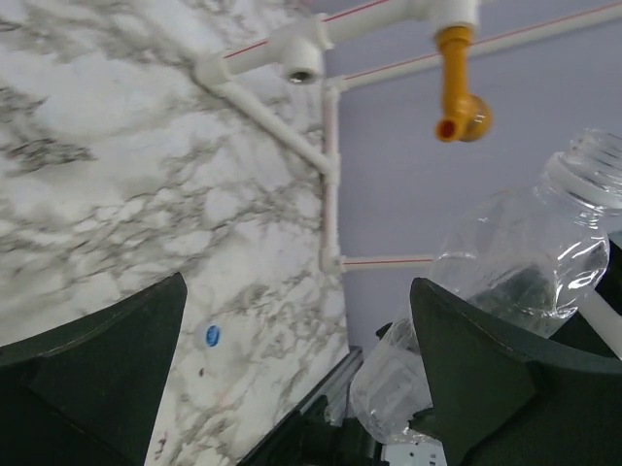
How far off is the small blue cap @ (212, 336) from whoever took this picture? 440 mm
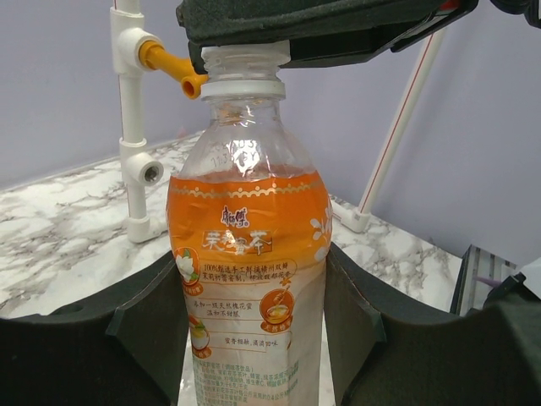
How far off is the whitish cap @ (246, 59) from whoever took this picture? 107 mm
